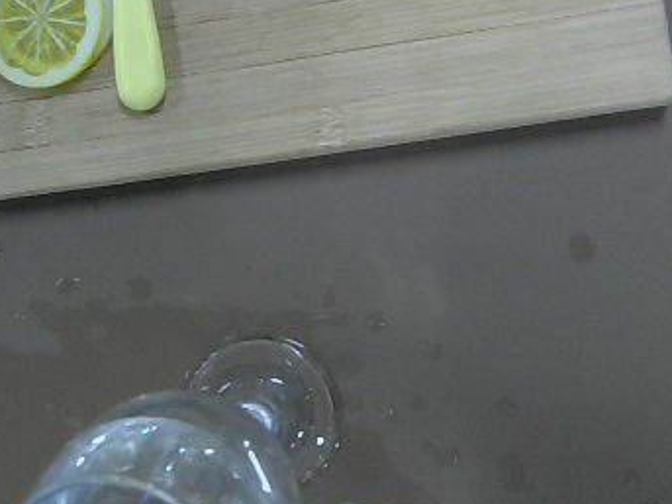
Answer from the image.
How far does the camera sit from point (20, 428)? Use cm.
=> 42.6
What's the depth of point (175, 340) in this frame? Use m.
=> 0.417
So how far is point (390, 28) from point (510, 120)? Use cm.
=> 6.4
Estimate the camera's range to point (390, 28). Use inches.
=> 15.1
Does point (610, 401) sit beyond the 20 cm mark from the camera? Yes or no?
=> Yes
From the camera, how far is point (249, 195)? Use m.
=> 0.410
